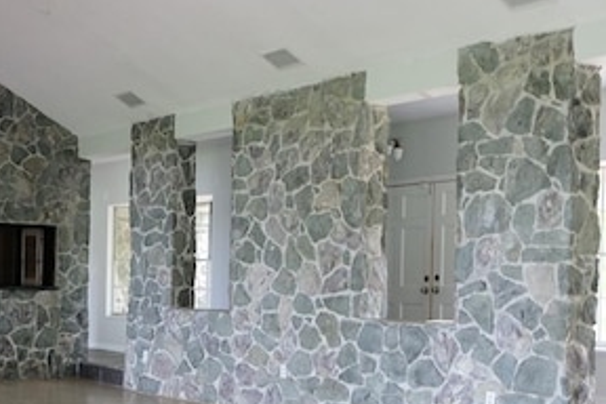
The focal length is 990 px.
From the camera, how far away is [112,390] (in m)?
10.0

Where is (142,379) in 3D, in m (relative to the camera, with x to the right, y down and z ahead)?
(-1.65, 1.83, 10.04)

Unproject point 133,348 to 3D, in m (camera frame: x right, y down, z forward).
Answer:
(-1.76, 1.53, 10.19)

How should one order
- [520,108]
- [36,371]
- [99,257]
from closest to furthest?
[520,108] → [36,371] → [99,257]

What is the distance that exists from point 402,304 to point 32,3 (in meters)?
5.26

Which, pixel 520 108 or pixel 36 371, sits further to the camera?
pixel 36 371

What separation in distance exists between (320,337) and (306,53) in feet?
7.50

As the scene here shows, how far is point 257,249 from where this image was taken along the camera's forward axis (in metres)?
8.83

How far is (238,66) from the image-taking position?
867cm

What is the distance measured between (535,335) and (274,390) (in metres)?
2.61

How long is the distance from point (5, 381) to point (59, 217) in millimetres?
2039

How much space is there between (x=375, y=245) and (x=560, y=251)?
1.68m

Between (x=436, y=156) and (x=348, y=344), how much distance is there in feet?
12.1

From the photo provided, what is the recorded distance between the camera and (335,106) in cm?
822

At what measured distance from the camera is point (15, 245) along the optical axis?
10853mm

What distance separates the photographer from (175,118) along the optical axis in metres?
9.95

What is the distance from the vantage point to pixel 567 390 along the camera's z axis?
655cm

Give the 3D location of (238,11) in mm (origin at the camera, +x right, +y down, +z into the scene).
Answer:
(-509, -1470, 7861)

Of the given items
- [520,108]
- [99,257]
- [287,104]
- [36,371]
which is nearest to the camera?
[520,108]

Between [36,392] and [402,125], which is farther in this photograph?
[402,125]

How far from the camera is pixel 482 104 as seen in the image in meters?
7.18

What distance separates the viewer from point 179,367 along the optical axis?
9592 millimetres

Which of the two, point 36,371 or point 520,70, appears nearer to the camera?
point 520,70
